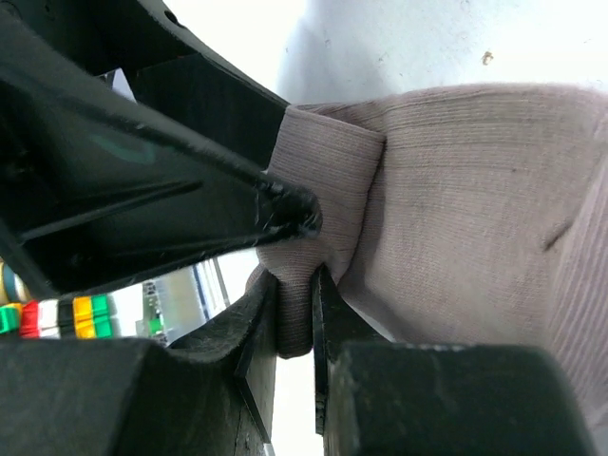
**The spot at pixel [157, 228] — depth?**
Close to 11.1 cm.

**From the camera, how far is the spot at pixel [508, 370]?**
I'd estimate 3.2 cm.

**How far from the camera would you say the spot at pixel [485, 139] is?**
Maybe 9.1 cm.

